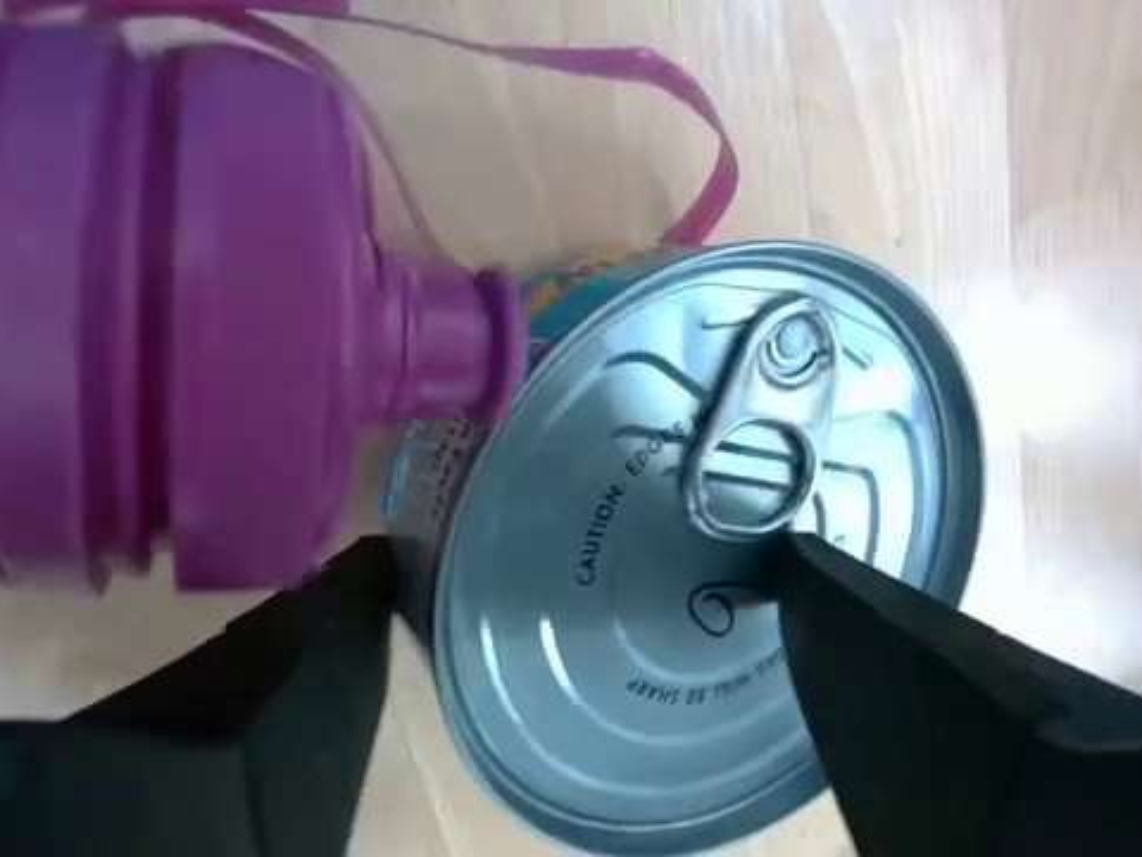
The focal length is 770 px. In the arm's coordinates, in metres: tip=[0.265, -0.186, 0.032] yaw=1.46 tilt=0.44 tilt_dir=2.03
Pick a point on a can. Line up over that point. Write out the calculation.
Can: at (712, 546)
Going straight down, the gripper lands at: (570, 568)
Error right in the image ≈ 0.012 m
Error up in the image ≈ 0.006 m
Image right, in the arm's axes = (cos(yaw), sin(yaw)) = (cos(1.46), sin(1.46)) = (0.111, 0.994)
Image up, in the arm's axes = (-sin(yaw), cos(yaw)) = (-0.994, 0.111)
Move = error right × image right + error up × image up = 0.012 × (0.111, 0.994) + 0.006 × (-0.994, 0.111) = (-0.005, 0.013) m
New position = tip + move = (0.265, -0.186) + (-0.005, 0.013) = (0.260, -0.173) m
Length of the move = √((-0.005)² + 0.013²) = 0.014 m
Lined up already (within 0.02 m)? 0.014 < 0.02, so yes
